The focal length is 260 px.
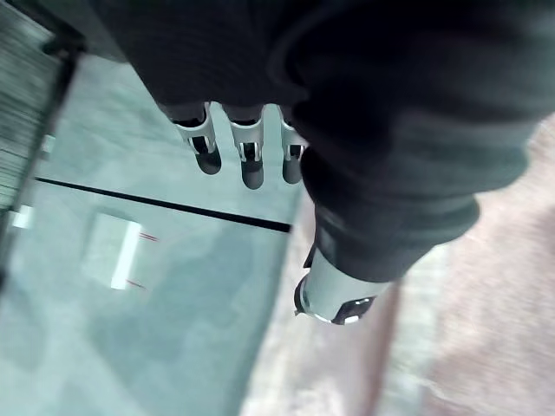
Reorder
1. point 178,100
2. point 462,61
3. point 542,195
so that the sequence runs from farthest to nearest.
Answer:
point 542,195, point 178,100, point 462,61

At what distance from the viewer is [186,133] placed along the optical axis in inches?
4.81

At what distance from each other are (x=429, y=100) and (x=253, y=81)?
4.4 centimetres

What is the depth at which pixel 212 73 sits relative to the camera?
0.072 meters

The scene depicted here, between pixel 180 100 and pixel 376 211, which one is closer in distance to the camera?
pixel 376 211

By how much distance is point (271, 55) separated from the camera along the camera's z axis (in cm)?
6.1

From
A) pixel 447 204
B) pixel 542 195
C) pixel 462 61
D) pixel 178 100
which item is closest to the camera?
pixel 462 61

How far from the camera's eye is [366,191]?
6.4cm

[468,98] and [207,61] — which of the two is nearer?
[468,98]

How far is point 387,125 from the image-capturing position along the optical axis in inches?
2.07

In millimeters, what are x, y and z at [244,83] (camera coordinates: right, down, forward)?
(-11, -37, 72)

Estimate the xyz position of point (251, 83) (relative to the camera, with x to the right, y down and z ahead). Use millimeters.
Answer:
(-9, -36, 71)

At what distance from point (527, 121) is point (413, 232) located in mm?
32

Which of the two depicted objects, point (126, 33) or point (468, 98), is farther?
point (126, 33)

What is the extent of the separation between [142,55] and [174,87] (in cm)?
1.2

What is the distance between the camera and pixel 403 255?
0.250 feet

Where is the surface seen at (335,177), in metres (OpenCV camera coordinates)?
(0.013, -0.010, 0.067)

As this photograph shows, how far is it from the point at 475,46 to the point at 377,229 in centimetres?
4.2

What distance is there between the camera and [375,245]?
0.241 ft

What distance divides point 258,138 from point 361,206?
8.6cm

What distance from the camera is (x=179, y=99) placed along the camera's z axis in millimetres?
87

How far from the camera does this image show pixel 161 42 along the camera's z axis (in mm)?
66

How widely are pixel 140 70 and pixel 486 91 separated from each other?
0.088 m
